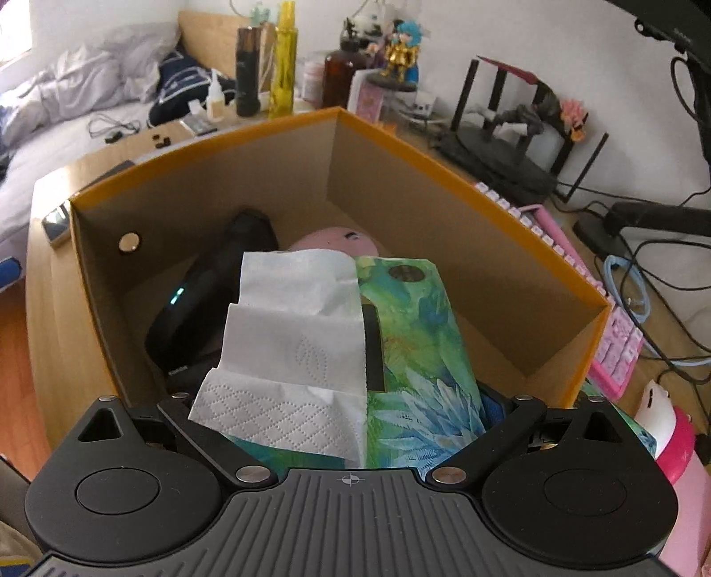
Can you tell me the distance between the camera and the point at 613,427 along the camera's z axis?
6.3cm

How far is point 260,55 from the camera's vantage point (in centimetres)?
37.0

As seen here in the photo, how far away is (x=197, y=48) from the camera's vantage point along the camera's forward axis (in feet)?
3.855

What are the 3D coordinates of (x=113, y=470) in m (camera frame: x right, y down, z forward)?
(-0.049, 0.035, 0.048)

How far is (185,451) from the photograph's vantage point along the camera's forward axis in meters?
0.068

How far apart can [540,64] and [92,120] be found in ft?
6.291

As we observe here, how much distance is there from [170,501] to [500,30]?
647 millimetres

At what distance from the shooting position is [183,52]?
1295mm

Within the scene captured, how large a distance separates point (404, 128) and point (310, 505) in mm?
657

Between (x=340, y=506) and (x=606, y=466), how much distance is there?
57mm

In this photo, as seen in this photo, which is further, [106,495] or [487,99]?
[487,99]

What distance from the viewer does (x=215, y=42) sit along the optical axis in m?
1.022

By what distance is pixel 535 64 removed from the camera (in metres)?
0.372

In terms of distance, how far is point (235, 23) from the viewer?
856 millimetres

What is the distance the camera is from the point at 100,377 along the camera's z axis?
0.250m

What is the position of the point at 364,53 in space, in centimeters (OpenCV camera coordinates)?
(2.2, -41.4, 45.6)

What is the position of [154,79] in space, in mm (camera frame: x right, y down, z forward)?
(-1051, -1165, 1260)

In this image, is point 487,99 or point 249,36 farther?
point 487,99

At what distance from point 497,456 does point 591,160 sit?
1.764ft

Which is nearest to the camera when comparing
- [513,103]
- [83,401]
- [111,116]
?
[83,401]

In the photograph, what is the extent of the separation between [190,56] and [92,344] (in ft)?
5.836

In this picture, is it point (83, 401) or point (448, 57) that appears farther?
point (448, 57)

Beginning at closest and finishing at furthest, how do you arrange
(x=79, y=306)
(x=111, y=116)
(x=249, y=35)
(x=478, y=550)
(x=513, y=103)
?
(x=478, y=550)
(x=79, y=306)
(x=249, y=35)
(x=513, y=103)
(x=111, y=116)
